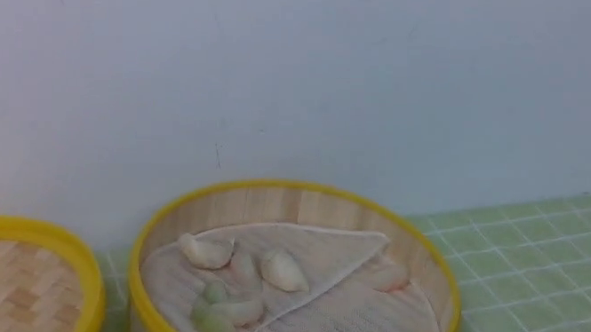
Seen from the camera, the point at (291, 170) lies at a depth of 753 mm.
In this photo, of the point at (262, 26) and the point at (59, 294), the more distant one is the point at (262, 26).
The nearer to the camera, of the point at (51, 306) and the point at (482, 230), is the point at (51, 306).
